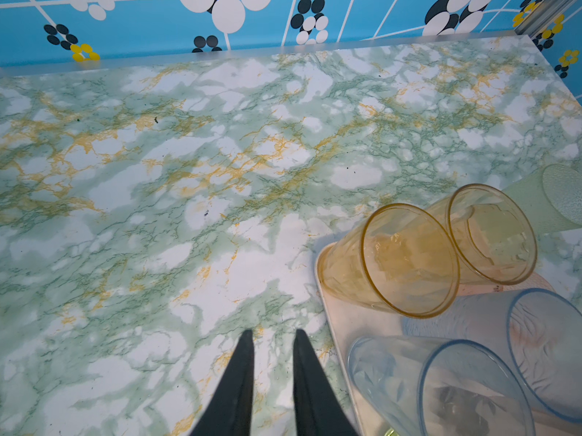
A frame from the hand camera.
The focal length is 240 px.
**Question:** How far is the frosted tumbler at pixel x=527, y=324 from my fingertips in millimetres? Number only.
**Answer:** 282

**Question:** The gripper must shift which way to line up with the tall amber tumbler at pixel x=479, y=203, left or right?
**Answer:** right

**Question:** How long is a straight line from the fingertips to the pale green tumbler at pixel x=554, y=196 in millimetres? Number only.
**Answer:** 393

**Question:** how far ahead along the gripper direction is the tall amber tumbler at pixel x=479, y=203
I need it in millimetres. Number only.
**Answer:** 148

